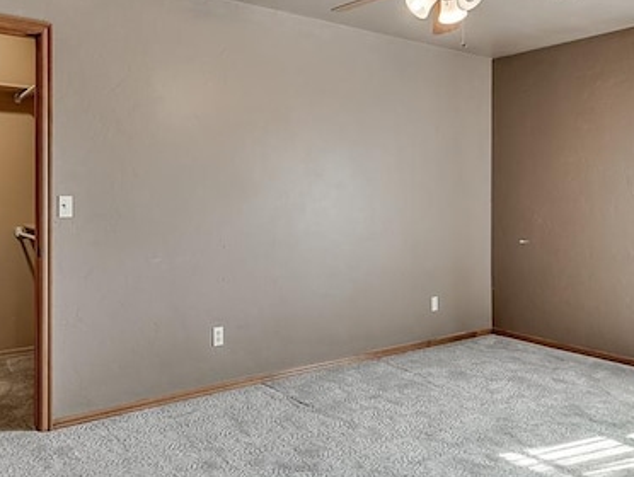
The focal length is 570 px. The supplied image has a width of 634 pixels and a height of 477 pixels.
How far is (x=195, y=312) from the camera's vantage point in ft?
11.3

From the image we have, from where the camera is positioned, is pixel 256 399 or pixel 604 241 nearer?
pixel 256 399

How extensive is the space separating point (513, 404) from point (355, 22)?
8.71ft

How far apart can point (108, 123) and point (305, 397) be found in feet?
6.48

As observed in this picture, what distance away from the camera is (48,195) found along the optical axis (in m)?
2.80

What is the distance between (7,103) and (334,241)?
2636 millimetres

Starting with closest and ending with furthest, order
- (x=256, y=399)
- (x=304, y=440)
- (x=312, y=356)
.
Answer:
(x=304, y=440), (x=256, y=399), (x=312, y=356)

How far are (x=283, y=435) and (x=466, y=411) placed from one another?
1.08 m

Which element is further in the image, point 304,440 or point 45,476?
point 304,440

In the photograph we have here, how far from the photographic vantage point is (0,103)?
3.92 m

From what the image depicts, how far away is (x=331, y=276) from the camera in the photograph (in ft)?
13.7

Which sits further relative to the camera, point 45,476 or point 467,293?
point 467,293

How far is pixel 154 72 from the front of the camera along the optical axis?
10.3 ft

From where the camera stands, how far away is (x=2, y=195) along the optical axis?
400cm

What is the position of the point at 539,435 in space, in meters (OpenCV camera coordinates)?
(1.09, 0.97, 3.16)

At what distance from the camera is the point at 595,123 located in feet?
15.1

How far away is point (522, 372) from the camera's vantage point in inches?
167

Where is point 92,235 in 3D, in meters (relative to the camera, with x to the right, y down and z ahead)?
(-1.22, -0.01, 2.99)

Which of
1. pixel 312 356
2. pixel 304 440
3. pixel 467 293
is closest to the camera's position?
pixel 304 440

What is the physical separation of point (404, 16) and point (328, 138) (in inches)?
38.4

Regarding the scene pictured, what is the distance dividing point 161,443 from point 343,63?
278 centimetres

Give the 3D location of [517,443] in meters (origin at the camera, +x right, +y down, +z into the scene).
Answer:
(0.94, 0.98, 3.04)

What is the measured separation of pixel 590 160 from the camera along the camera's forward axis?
4.66 metres
